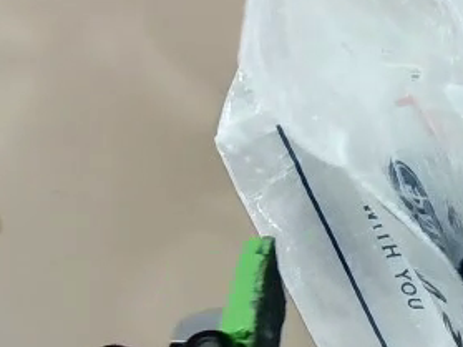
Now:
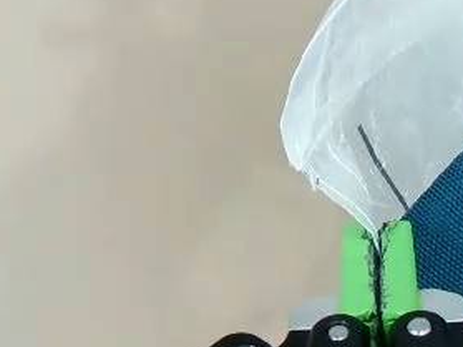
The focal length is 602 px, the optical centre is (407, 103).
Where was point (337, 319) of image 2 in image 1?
on the gripper
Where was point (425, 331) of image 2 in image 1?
on the gripper
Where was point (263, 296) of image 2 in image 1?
out of view
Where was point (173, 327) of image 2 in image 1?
out of view
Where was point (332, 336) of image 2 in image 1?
on the gripper
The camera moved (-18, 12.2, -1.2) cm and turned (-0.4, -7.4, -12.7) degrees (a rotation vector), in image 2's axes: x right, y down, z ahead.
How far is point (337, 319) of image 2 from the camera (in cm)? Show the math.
Match in image 1: it moves with the camera, so can't triangulate
Depth by eye ≈ 10.8 cm
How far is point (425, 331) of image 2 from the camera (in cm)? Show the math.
Match in image 1: it moves with the camera, so can't triangulate
Depth by eye ≈ 10.5 cm
